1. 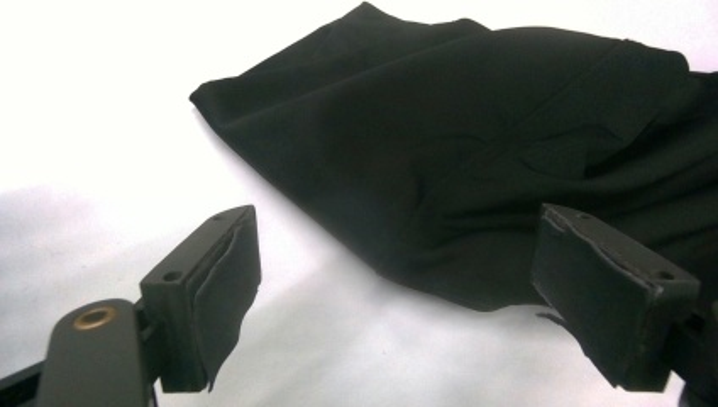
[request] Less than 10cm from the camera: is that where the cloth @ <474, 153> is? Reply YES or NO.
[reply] NO
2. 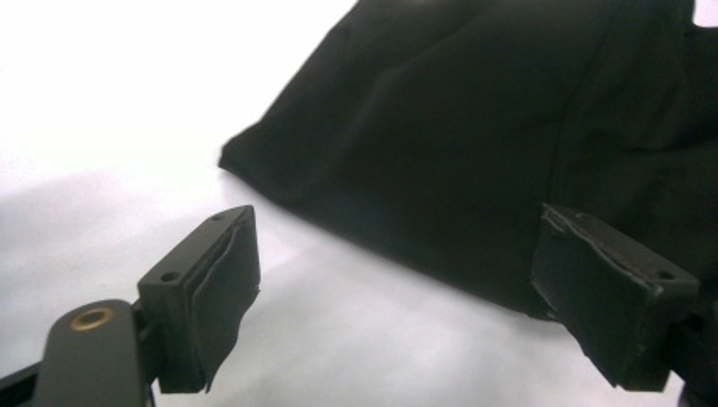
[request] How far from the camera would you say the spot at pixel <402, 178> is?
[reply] 13.3cm
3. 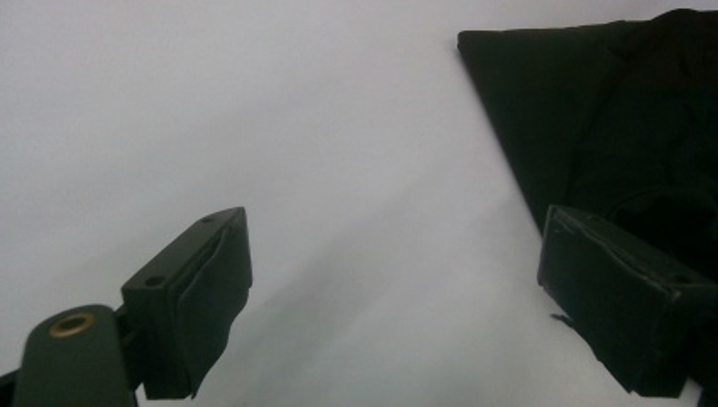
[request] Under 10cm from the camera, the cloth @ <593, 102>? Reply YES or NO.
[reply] NO
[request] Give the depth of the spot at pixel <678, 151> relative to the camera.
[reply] 20.6cm
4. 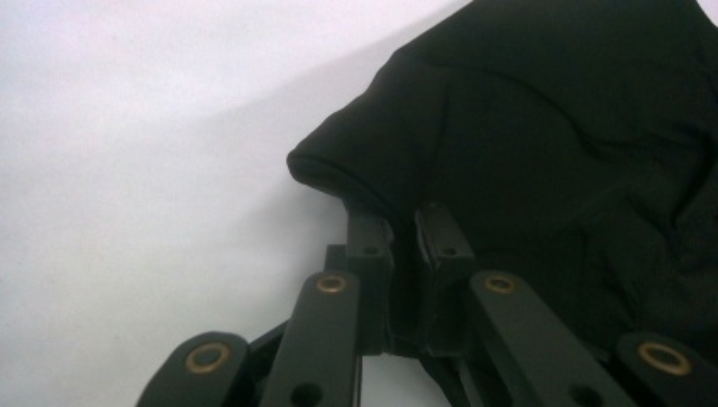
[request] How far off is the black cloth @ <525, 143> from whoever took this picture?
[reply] 14.6cm
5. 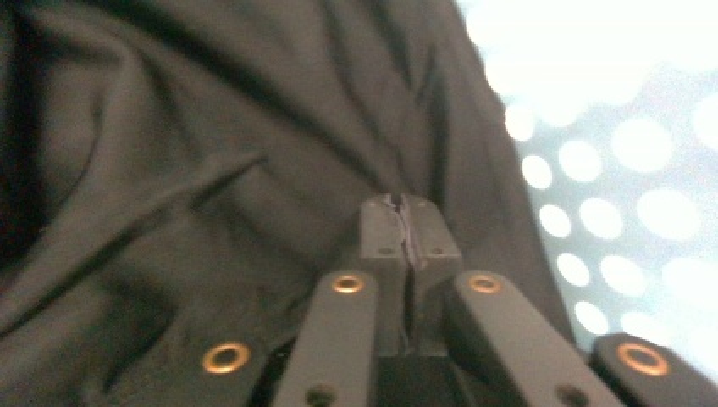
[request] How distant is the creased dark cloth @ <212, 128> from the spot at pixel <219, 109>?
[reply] 0.7cm
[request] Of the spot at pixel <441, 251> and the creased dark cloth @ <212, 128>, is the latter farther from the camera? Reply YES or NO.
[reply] YES
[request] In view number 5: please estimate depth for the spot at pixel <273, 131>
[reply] 12.6cm
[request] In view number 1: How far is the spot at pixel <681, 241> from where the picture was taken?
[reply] 15.4cm
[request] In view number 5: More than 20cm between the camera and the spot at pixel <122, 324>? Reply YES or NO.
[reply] NO
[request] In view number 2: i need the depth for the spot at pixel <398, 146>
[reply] 14.0cm
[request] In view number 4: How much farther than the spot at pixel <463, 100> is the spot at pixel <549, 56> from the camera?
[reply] 2.4cm
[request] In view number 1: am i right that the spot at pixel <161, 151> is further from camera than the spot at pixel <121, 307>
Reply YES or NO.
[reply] YES
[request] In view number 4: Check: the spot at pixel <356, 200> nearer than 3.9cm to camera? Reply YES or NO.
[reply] NO
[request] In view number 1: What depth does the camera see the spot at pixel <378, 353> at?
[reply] 12.9cm
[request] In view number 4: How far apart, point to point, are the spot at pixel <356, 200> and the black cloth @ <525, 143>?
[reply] 8.7cm
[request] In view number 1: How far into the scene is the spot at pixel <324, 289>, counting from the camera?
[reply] 13.8cm
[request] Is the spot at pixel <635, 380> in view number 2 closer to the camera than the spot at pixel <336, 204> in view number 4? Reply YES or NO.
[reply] YES
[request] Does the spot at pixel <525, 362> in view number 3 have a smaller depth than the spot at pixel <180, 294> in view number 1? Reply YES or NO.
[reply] NO
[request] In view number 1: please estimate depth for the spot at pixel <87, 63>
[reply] 18.2cm
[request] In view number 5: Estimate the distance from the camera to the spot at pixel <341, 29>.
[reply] 12.5cm
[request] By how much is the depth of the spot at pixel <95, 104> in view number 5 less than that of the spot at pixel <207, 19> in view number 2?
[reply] 6.5cm
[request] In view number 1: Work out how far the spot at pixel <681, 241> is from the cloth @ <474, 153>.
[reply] 9.3cm
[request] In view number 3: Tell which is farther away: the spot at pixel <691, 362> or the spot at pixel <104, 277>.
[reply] the spot at pixel <104, 277>
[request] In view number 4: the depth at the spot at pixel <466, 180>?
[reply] 13.0cm
